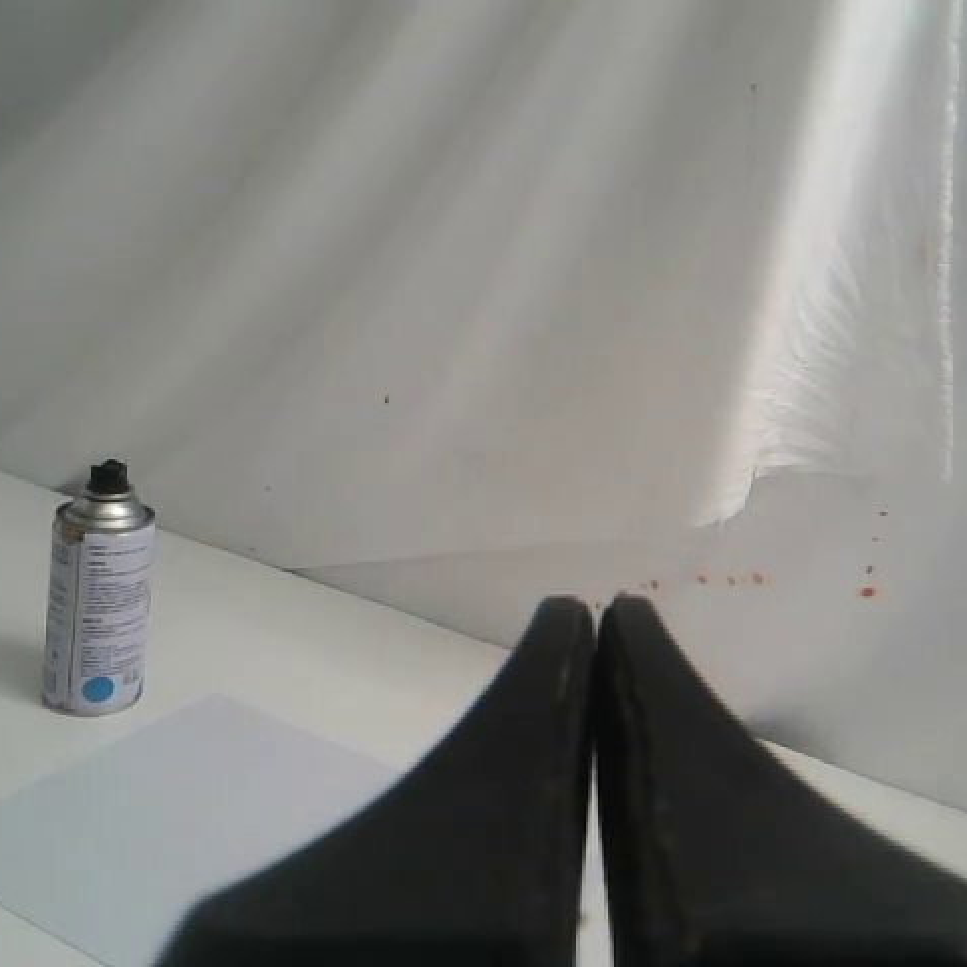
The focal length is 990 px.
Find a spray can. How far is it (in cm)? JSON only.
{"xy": [97, 601], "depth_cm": 63.6}
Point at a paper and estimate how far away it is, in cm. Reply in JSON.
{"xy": [170, 816], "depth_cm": 57.4}
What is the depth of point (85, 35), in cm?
89.9
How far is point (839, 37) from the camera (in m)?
0.636
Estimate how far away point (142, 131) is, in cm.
89.1
